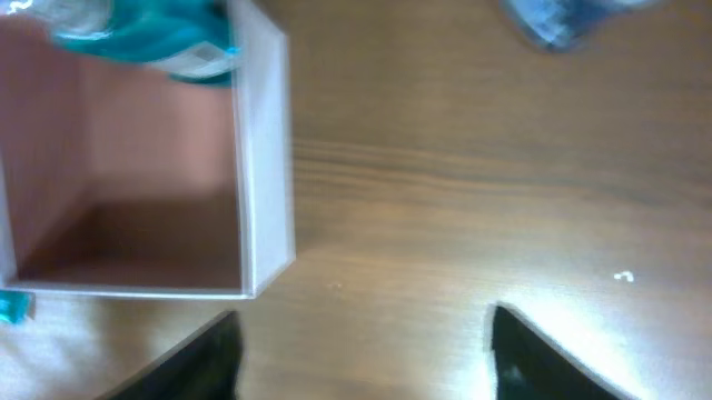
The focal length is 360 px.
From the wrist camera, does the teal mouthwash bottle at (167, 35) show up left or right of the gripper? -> Left
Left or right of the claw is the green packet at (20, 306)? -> Left
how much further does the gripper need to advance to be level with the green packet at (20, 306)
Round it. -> 21 cm
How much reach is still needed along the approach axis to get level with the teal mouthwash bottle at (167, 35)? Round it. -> 13 cm
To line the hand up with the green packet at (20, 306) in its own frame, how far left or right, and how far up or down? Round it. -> Left 33 cm, down 18 cm
